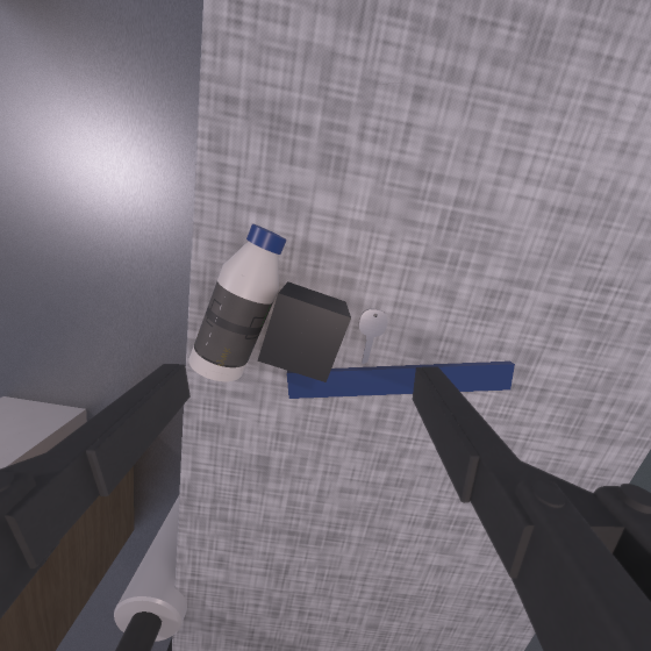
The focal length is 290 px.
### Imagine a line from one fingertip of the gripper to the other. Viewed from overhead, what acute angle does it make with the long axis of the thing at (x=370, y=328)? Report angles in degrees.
79

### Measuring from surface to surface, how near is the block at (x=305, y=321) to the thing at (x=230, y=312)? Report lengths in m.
0.004

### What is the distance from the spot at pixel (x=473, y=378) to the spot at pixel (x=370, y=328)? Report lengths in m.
0.120

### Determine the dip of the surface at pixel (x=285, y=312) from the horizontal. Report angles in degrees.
0

